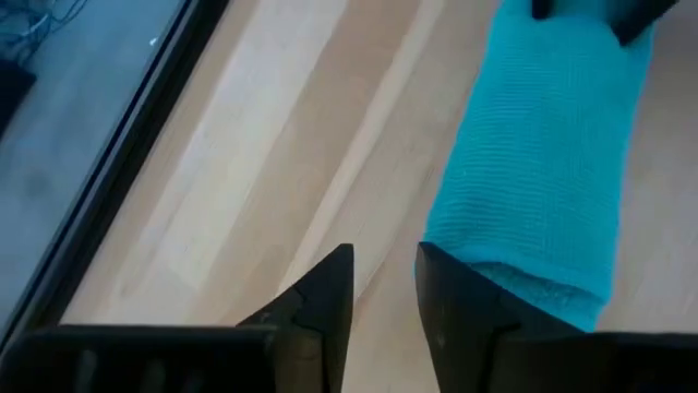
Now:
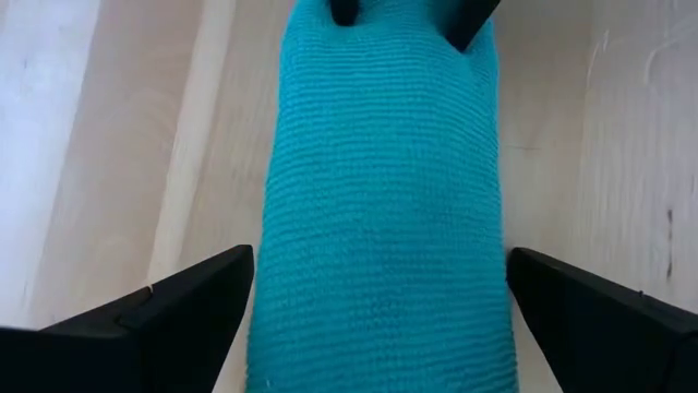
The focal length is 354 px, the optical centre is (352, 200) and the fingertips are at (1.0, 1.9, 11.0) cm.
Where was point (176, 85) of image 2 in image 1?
[377, 75]
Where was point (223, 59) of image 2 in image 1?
[418, 55]
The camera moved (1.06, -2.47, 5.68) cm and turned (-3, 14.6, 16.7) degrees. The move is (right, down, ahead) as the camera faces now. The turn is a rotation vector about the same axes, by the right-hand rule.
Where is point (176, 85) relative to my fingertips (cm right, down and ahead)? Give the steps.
Same point in image 1: (377, 75)
Lens distortion: small
Corrected for the turn = (377, 75) rotated by (3, -14.6, -16.7) degrees = (245, 61)
Parallax in x = 245 − 176 = 69 px
Pixels from centre = 245 − 352 = -107 px
Depth = (focal length × move right − pixels from centre × move ahead) ÷ parallax = (354 × 1.06 − (-107) × 5.68) ÷ 69 = (375.24 − (-607.76)) ÷ 69 = 983 ÷ 69 = 14.2 cm
Right of the camera = (x − centre x) × depth ÷ focal length = (176 − 352) × 14.2 ÷ 354 = -7.1 cm
Down from the camera = (y − centre y) × depth ÷ focal length = (85 − 200) × 14.2 ÷ 354 = -4.6 cm
Offset = (right, down, depth) − fingertips = (-7.1, -4.6, 14.2) − (1.0, 1.9, 11.0) = (-8.1, -6.5, 3.2) cm
Between the fingers? no
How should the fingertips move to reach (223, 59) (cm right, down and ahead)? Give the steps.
Same point in image 1: (418, 55)
Lens distortion: small
Corrected for the turn = (418, 55) rotated by (3, -14.6, -16.7) degrees = (281, 33)
Parallax in x = 281 − 223 = 58 px
Pixels from centre = 281 − 352 = -71 px
Depth = (focal length × move right − pixels from centre × move ahead) ÷ parallax = (354 × 1.06 − (-71) × 5.68) ÷ 58 = (375.24 − (-403.28)) ÷ 58 = 778.52 ÷ 58 = 13.4 cm
Right of the camera = (x − centre x) × depth ÷ focal length = (223 − 352) × 13.4 ÷ 354 = -4.9 cm
Down from the camera = (y − centre y) × depth ÷ focal length = (59 − 200) × 13.4 ÷ 354 = -5.3 cm
Offset = (right, down, depth) − fingertips = (-4.9, -5.3, 13.4) − (1.0, 1.9, 11.0) = (-5.9, -7.2, 2.4) cm
Between the fingers? no
